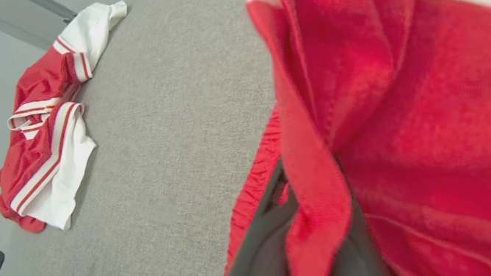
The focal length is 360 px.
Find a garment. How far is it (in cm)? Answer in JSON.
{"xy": [38, 179], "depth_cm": 40.7}
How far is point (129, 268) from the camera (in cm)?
29.7
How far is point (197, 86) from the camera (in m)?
0.32
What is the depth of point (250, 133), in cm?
26.2
